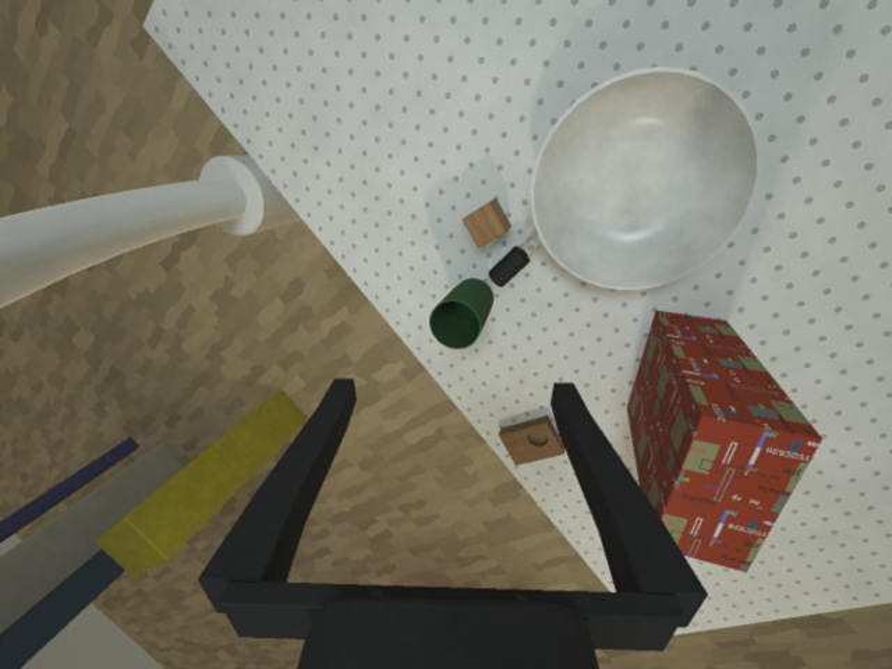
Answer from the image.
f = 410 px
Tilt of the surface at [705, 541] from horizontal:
0°
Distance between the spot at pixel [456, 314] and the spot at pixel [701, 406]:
261 millimeters
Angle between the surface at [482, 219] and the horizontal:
0°
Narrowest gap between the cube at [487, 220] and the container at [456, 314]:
40 millimeters
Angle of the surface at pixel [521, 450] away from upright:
90°
